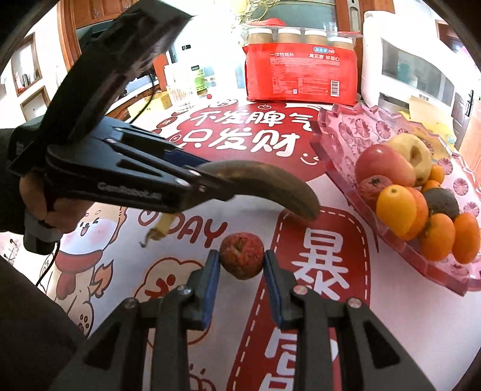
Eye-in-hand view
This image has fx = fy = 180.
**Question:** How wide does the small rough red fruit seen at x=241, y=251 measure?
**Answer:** 3 cm

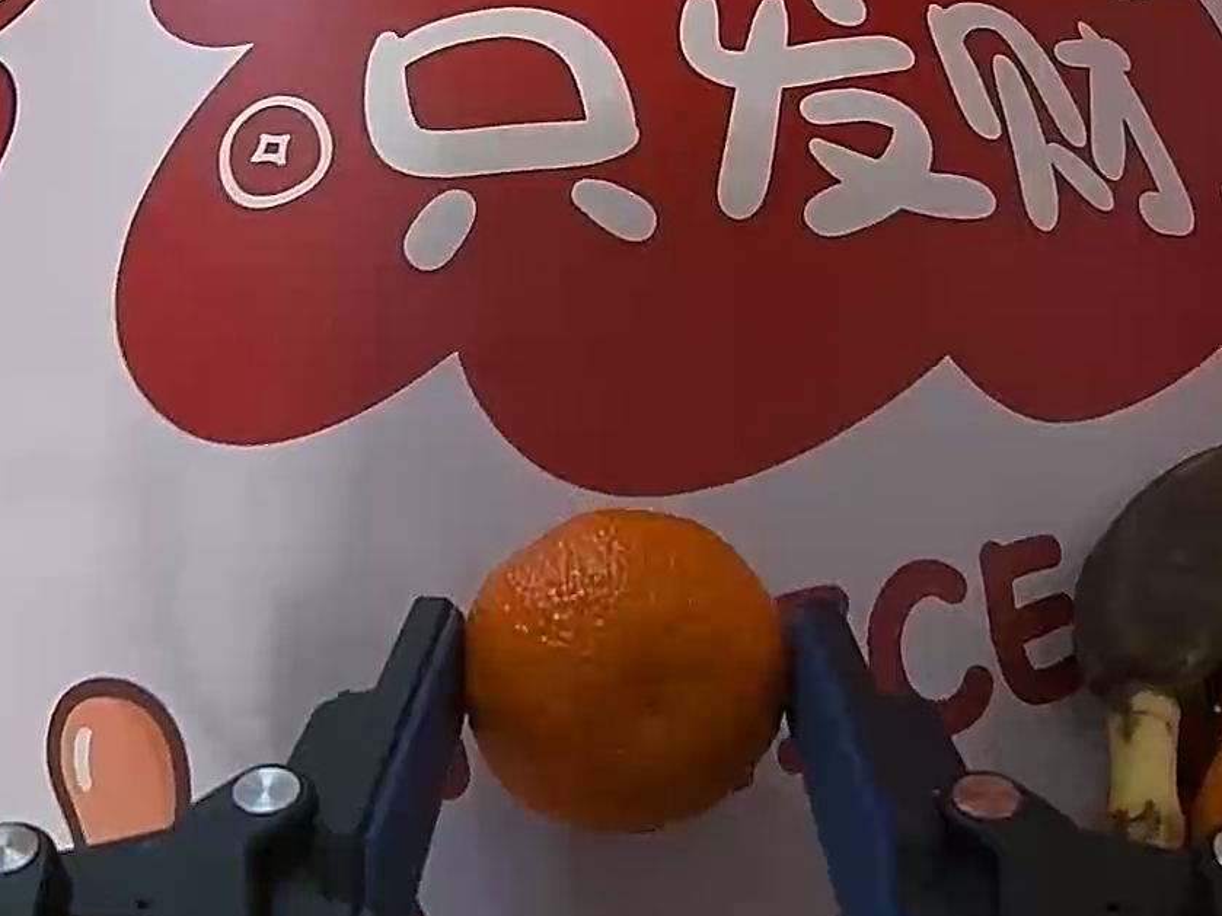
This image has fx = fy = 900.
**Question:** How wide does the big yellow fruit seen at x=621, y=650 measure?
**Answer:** 4 cm

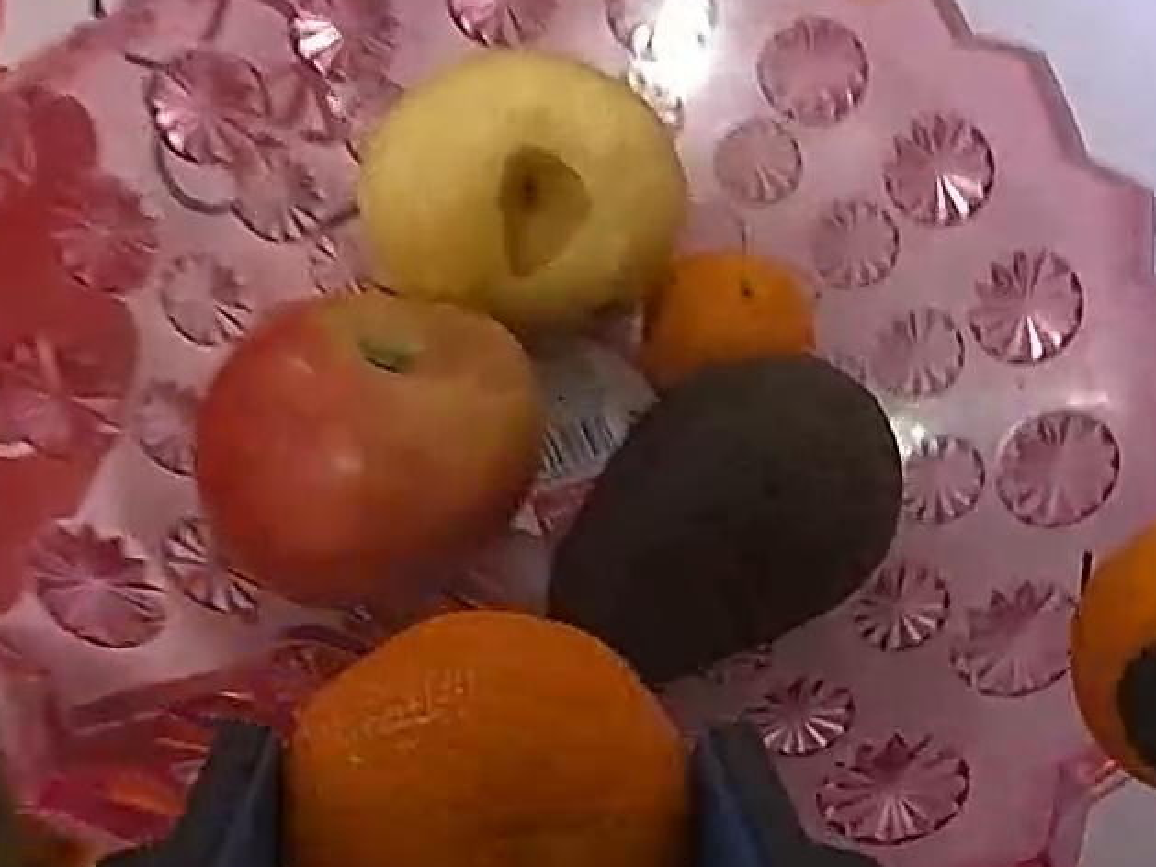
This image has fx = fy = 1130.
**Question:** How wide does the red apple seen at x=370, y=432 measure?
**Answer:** 7 cm

